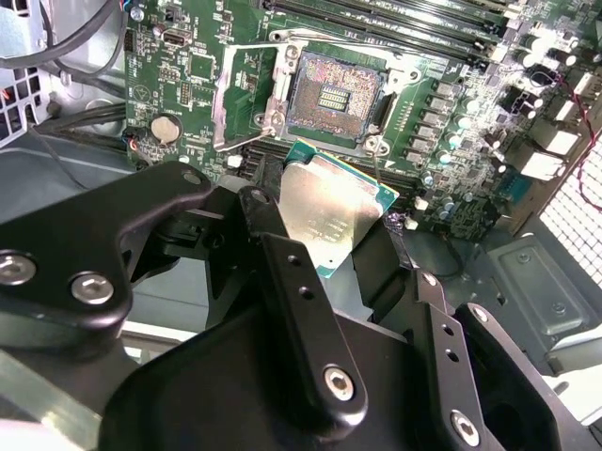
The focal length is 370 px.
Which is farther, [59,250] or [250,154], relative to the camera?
[250,154]

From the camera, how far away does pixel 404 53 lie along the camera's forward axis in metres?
0.24

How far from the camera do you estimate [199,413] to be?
0.06 metres

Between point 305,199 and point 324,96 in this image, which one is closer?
point 305,199

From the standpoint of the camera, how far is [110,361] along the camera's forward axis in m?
0.06

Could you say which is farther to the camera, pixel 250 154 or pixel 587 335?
pixel 250 154

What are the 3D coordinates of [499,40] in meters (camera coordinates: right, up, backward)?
(0.126, 0.115, -0.231)

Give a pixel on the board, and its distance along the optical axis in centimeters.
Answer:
[179, 55], 24.6 centimeters

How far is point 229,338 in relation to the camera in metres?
0.07

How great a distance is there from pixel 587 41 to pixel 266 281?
0.892ft

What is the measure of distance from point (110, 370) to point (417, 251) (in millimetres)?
272

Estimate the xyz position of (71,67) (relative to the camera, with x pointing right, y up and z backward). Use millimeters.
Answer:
(-164, 113, -265)

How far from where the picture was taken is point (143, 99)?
0.26 m

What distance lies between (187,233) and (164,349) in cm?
10.6

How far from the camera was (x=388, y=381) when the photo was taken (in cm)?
7.8

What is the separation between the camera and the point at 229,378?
0.210 ft

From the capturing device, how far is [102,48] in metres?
0.26

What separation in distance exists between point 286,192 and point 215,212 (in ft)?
0.12
